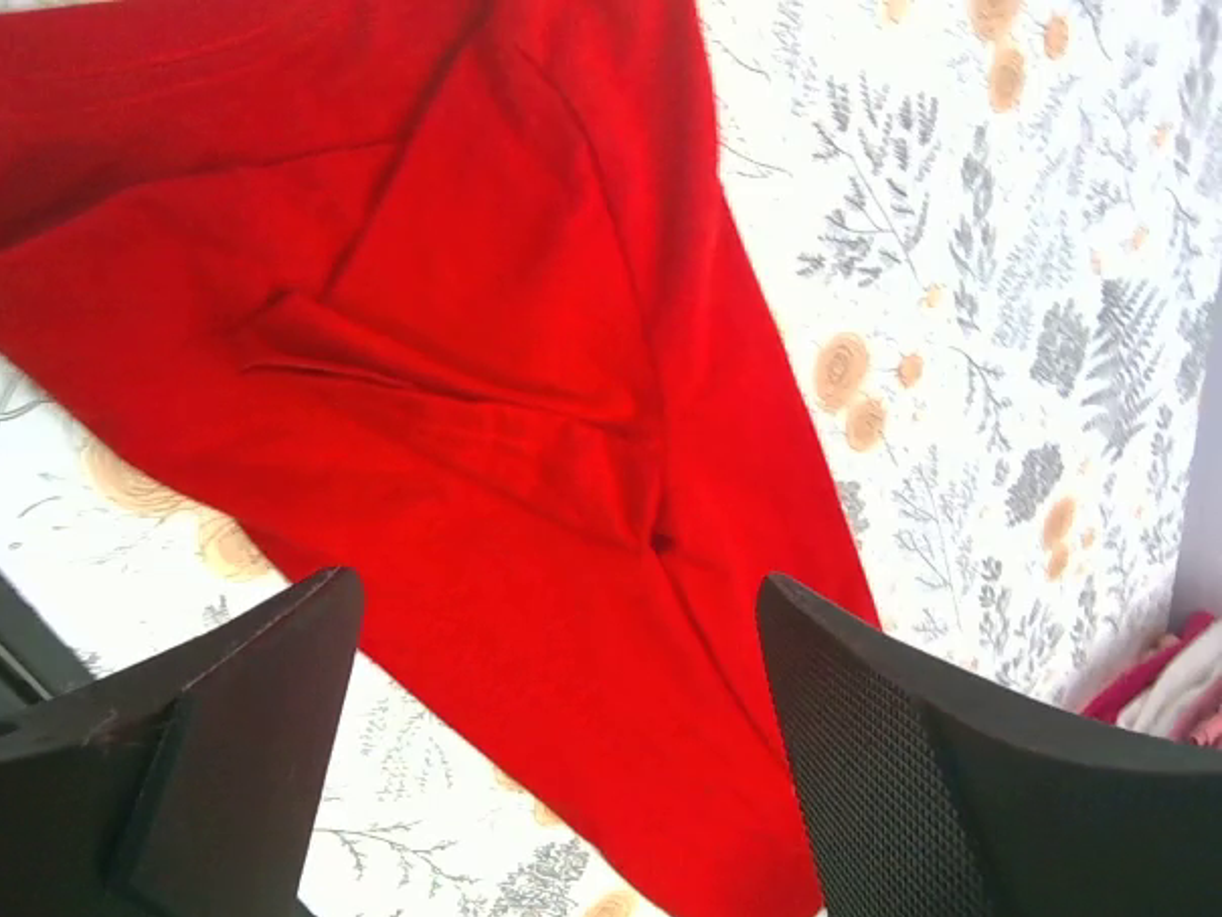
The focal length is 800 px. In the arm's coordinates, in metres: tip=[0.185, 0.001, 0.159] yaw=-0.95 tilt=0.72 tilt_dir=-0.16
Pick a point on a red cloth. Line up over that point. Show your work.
Red cloth: pixel (387, 274)
Where the gripper would land: (328, 408)
Gap right in the image ~ 0.022 m
Gap up in the image ~ 0.042 m
Image right, in the arm's axes = (cos(yaw), sin(yaw)) = (cos(-0.95), sin(-0.95)) = (0.582, -0.813)
Image up, in the arm's axes = (-sin(yaw), cos(yaw)) = (0.813, 0.582)
Move = gap right * image right + gap up * image up = 0.022 * (0.582, -0.813) + 0.042 * (0.813, 0.582) = (0.047, 0.007) m
New position = tip + move = (0.185, 0.001) + (0.047, 0.007) = (0.232, 0.008) m
Distance to move = sqrt(0.047**2 + 0.007**2) = 0.048 m
Lined up before the move (within 0.02 m)? 0.048 >= 0.02, so no
